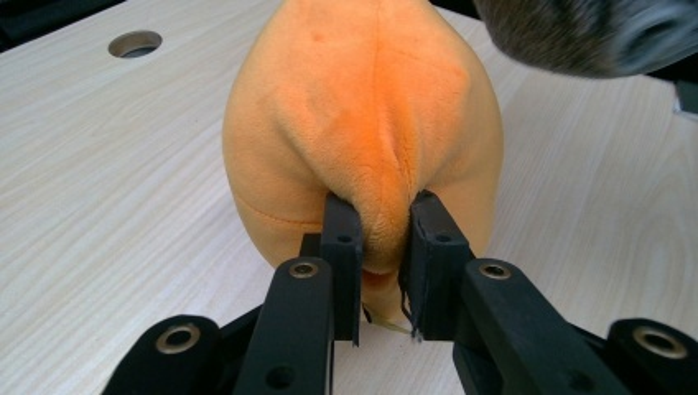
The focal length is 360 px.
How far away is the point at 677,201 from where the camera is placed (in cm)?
24.5

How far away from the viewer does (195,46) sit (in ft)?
1.141

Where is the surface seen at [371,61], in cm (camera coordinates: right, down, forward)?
(0.6, -3.5, 9.3)

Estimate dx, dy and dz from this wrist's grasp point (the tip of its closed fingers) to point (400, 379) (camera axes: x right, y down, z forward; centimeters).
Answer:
(1.6, 8.3, 6.3)

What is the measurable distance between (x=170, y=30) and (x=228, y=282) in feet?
0.972

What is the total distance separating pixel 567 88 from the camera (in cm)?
31.9

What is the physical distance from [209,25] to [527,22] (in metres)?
0.337

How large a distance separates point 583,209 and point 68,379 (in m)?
0.313

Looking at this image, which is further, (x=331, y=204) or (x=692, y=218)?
(x=692, y=218)

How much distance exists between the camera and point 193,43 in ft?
1.150

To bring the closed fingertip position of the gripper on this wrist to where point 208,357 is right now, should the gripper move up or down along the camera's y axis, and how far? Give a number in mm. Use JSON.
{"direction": "down", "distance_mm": 17}

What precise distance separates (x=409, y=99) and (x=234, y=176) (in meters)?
0.056

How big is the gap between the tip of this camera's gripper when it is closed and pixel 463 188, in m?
0.030

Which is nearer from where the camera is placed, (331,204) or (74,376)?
(331,204)

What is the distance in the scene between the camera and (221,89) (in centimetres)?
30.8

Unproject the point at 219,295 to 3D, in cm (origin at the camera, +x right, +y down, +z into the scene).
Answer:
(-7.2, 5.5, 20.0)

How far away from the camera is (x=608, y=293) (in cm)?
20.4

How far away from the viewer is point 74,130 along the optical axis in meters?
0.275

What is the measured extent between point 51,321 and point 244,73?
18.5cm

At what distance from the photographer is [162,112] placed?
11.39 inches

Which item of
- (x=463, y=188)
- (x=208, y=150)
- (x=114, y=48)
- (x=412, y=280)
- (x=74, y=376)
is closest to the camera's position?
(x=412, y=280)

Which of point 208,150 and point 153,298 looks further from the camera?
point 208,150

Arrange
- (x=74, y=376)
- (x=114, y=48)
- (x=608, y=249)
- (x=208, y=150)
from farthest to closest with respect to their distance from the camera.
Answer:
(x=114, y=48), (x=208, y=150), (x=608, y=249), (x=74, y=376)

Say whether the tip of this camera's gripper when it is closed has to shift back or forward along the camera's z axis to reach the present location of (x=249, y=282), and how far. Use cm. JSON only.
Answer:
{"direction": "forward", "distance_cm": 9.1}

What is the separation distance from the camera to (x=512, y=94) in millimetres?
311

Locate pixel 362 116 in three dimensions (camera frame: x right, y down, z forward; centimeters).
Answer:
(0.3, -2.0, 8.9)

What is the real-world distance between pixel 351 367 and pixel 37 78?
363 millimetres
